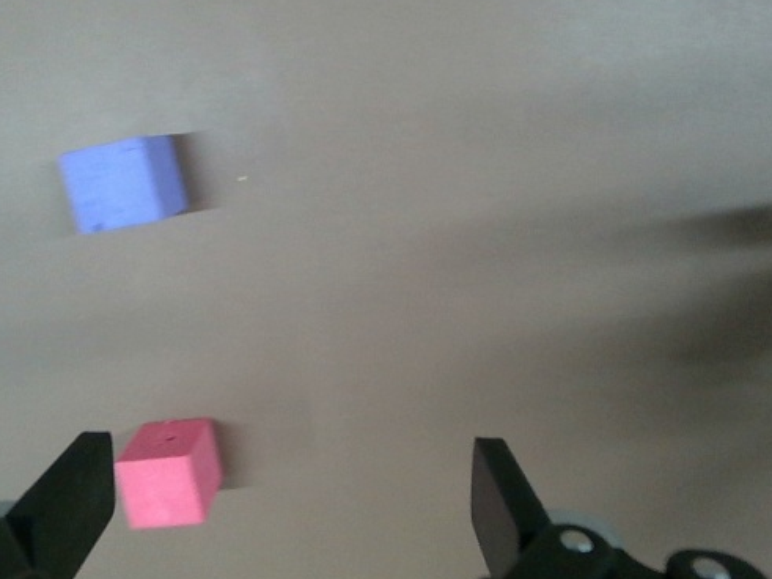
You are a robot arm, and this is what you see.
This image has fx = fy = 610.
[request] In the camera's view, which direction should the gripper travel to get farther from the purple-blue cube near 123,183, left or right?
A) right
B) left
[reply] A
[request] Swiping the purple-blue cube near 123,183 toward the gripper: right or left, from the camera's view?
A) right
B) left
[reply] A
